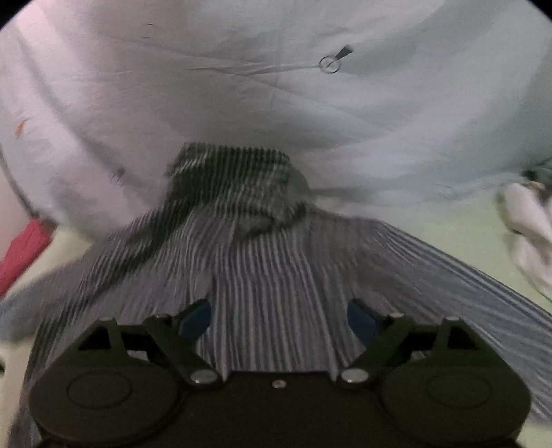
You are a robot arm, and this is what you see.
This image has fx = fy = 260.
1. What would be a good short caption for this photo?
Gripper facing a rumpled dark grey cloth
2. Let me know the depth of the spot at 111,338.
68 millimeters
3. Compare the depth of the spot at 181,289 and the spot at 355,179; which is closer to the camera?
the spot at 181,289
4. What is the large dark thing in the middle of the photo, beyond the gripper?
It is a rumpled dark grey piece of fabric.
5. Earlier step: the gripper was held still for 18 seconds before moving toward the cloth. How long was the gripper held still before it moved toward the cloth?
The gripper was held still for 18 seconds.
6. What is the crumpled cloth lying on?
A pale surface
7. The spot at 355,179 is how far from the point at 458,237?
167 millimeters
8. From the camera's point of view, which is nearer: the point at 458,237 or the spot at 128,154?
the point at 458,237
